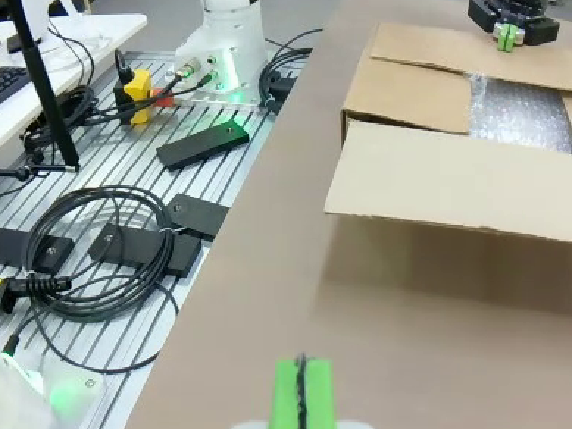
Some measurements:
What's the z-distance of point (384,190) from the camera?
Approximately 40.0 centimeters.
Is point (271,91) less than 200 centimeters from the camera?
yes
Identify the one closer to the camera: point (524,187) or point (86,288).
Point (524,187) is closest.
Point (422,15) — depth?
About 93.8 centimeters.
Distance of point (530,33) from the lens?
Point (530,33) sits about 58.6 centimeters away.
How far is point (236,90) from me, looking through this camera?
The camera is 99.3 centimeters from point (236,90).
